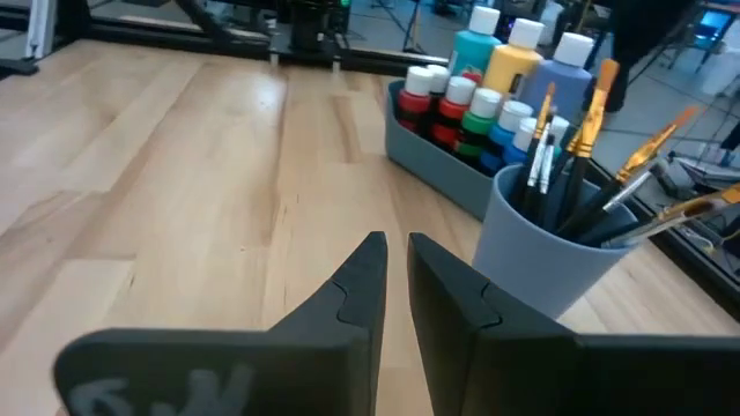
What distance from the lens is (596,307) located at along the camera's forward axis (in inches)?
11.83

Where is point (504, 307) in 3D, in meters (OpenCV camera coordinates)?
(0.024, 0.017, 0.065)

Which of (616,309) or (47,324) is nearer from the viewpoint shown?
(47,324)

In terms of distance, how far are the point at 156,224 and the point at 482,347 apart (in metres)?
0.303

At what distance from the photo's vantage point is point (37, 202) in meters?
0.294

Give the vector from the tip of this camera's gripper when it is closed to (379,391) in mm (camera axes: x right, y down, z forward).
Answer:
(-3, 88, 109)

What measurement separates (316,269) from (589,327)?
0.213 meters

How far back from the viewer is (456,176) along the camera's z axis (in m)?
0.366

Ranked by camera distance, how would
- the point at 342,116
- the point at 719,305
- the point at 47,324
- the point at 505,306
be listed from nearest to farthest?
the point at 505,306 < the point at 47,324 < the point at 719,305 < the point at 342,116

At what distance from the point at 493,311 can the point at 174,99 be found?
51.9 cm

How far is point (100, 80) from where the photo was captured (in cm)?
48.9

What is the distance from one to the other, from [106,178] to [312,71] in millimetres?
409

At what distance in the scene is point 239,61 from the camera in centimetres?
63.0

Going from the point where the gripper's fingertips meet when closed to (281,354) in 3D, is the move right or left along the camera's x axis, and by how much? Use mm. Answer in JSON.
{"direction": "left", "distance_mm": 18}

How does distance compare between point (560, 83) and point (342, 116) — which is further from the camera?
point (342, 116)

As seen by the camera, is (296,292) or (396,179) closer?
(296,292)

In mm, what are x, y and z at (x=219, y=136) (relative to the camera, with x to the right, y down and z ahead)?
(-165, -82, 419)

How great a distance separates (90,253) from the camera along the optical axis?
0.263 meters

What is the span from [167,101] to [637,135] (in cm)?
385.9

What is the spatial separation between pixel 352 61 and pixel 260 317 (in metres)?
0.551

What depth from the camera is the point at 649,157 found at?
20.4 centimetres

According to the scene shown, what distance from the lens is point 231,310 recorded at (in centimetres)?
24.6

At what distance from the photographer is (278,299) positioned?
0.847ft

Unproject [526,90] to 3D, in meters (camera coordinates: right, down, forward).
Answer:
(0.158, -0.118, 0.368)

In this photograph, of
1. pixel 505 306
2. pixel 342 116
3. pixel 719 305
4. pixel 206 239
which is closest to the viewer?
pixel 505 306

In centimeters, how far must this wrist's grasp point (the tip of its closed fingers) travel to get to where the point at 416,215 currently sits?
25.5

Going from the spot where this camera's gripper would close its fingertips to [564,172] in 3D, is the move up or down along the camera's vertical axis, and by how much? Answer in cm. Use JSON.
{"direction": "up", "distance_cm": 4.3}
